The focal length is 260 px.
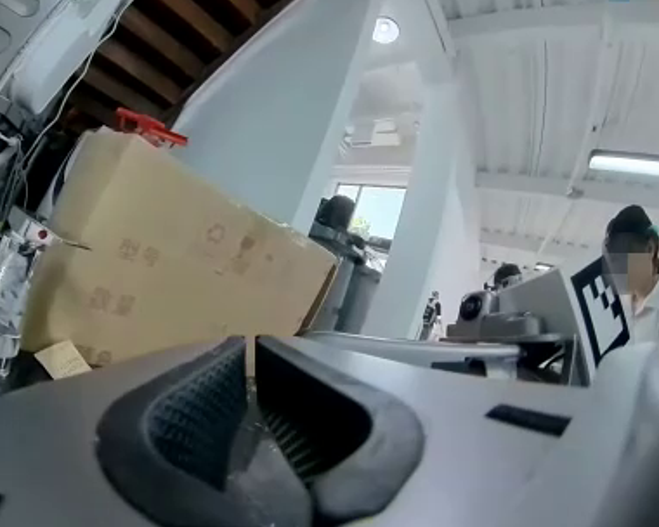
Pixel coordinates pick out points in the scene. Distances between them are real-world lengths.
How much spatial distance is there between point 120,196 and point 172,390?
0.894ft

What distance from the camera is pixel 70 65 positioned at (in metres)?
0.314

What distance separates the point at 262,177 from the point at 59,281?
81.2 centimetres

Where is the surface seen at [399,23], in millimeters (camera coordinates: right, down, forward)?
(518, -1348, 1191)

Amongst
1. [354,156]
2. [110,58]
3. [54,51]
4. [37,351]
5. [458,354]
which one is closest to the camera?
[458,354]

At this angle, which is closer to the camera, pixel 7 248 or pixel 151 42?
pixel 7 248

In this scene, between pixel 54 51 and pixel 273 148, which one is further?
pixel 273 148

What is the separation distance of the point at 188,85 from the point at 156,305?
1797 millimetres

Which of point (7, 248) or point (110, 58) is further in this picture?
point (110, 58)

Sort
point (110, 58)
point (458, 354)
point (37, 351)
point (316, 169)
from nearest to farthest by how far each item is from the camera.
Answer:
1. point (458, 354)
2. point (37, 351)
3. point (316, 169)
4. point (110, 58)

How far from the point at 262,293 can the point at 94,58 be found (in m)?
1.962

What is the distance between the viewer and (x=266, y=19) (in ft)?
3.664

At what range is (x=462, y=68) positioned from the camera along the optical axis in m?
1.544

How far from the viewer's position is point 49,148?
3.211 ft

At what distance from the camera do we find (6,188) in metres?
0.333

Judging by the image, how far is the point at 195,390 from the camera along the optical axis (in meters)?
0.074

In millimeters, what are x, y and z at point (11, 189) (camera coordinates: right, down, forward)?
(-873, -164, 365)

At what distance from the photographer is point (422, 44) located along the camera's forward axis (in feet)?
4.287

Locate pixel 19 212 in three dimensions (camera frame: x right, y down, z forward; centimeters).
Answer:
(-26.0, -3.1, 12.1)

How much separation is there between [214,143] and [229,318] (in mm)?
1189

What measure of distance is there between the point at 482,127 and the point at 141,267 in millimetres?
2847

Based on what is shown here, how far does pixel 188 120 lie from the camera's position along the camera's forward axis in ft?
5.200

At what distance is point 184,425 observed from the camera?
0.069 meters
